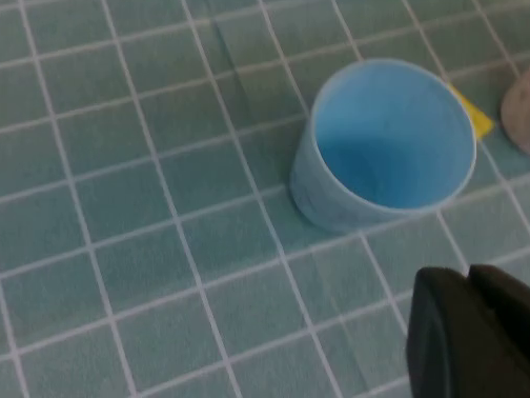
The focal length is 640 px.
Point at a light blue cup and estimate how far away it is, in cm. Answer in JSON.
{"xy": [387, 151], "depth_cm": 34.9}
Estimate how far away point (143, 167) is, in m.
0.359
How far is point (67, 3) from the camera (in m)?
0.398
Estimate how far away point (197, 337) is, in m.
0.327
